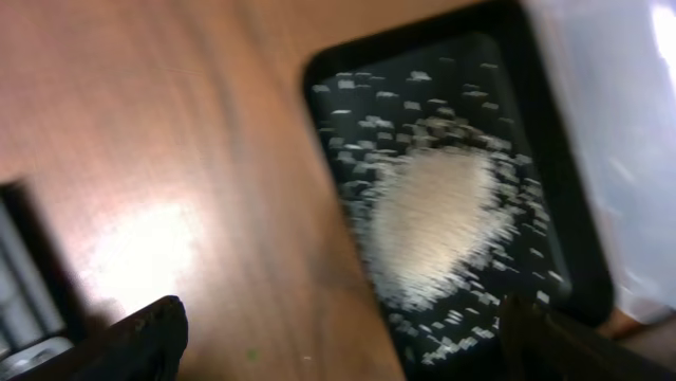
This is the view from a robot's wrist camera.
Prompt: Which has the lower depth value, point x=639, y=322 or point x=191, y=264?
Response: point x=191, y=264

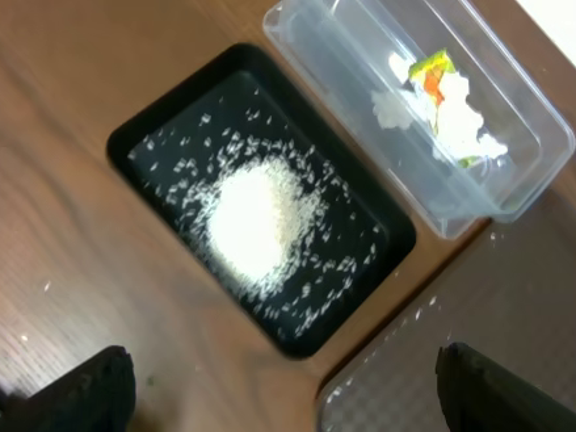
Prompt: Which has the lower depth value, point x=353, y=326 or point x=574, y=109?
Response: point x=353, y=326

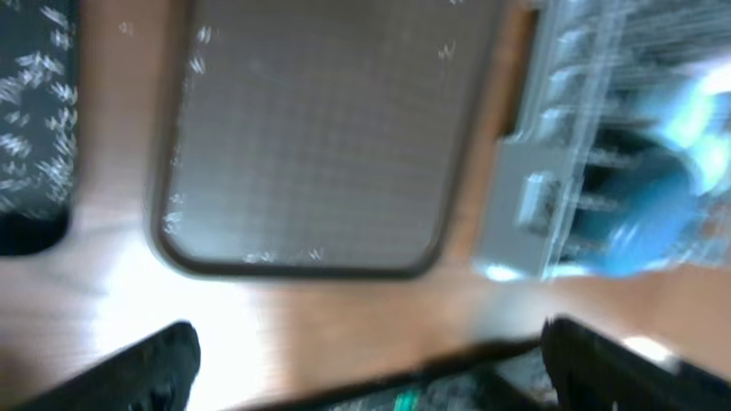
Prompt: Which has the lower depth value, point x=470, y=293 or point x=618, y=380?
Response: point x=618, y=380

